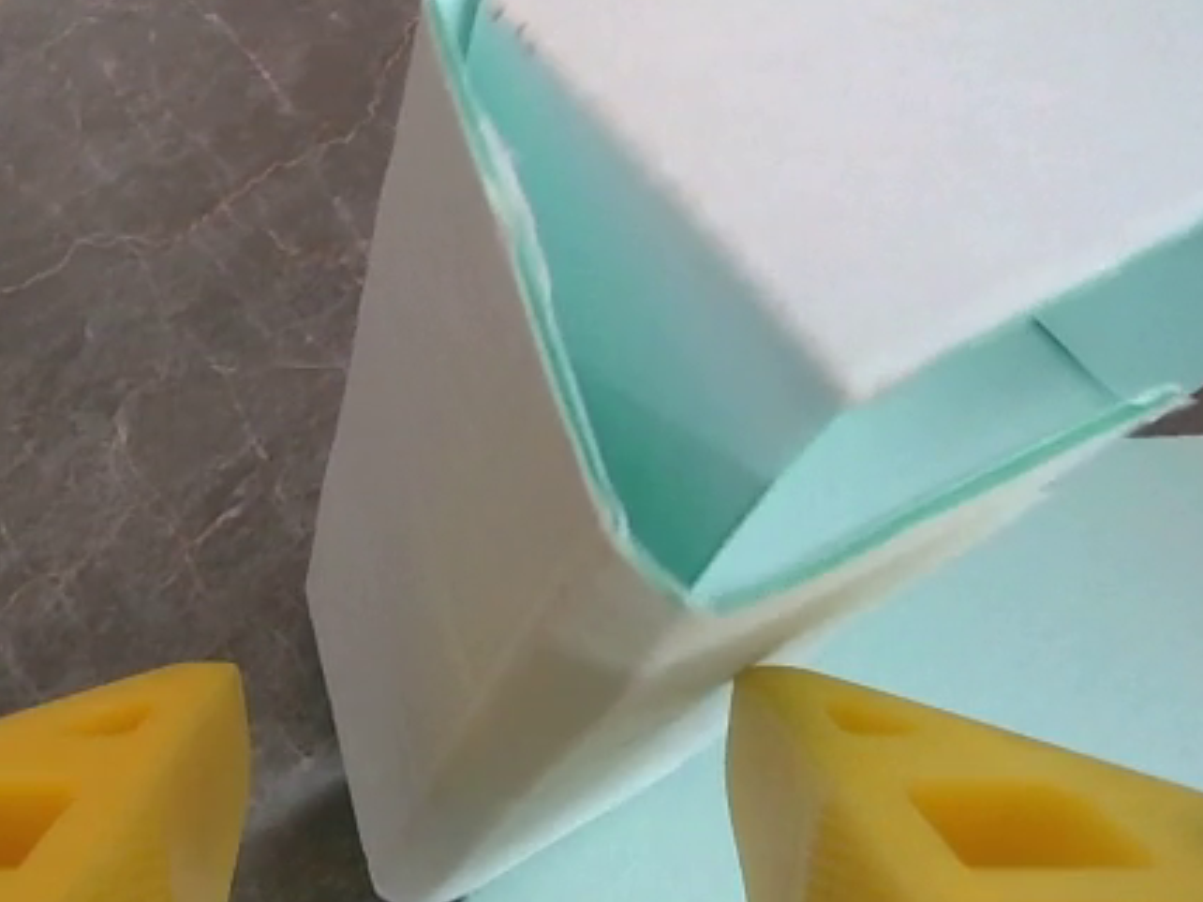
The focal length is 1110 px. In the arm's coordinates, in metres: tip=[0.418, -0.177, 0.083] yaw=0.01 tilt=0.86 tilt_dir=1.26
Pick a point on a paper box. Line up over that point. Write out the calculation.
Paper box: pixel (796, 234)
Going straight down, the gripper lands at: (486, 715)
Gap right in the image ≈ 0.002 m
Gap up in the image ≈ 0.026 m
Image right, in the arm's axes = (cos(yaw), sin(yaw)) = (cos(0.01), sin(0.01)) = (1.000, 0.010)
Image up, in the arm's axes = (-sin(yaw), cos(yaw)) = (-0.010, 1.000)
Move = gap right × image right + gap up × image up = 0.002 × (1.000, 0.010) + 0.026 × (-0.010, 1.000) = (0.002, 0.026) m
Goal = tip + move = (0.418, -0.177) + (0.002, 0.026) = (0.420, -0.151) m
Length of the move = √(0.002² + 0.026²) = 0.026 m
Lined up to begin with (within 0.02 m)? 0.026 ≥ 0.02, so no
